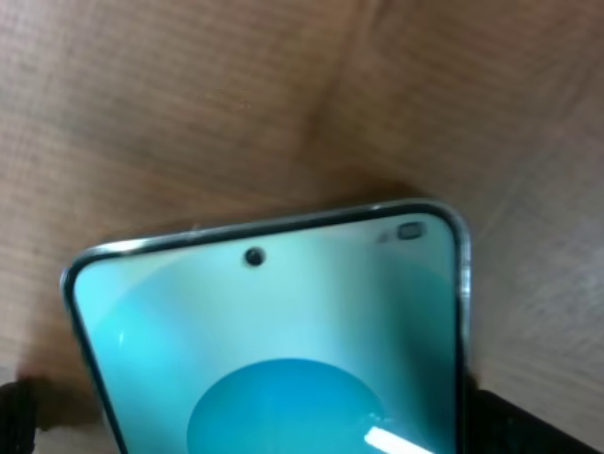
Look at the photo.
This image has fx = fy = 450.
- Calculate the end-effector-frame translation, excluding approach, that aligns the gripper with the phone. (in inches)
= right: 0.2, then up: 0.8
